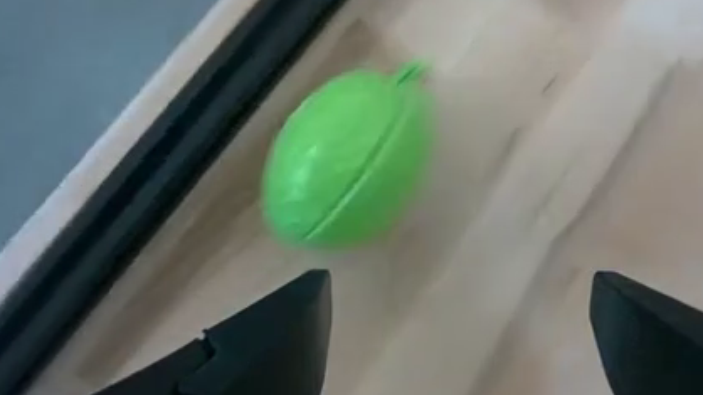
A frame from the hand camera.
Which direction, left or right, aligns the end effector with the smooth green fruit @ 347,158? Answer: left
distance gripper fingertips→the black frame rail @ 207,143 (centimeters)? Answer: 13.6
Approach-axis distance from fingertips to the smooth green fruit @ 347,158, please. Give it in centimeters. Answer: 7.1
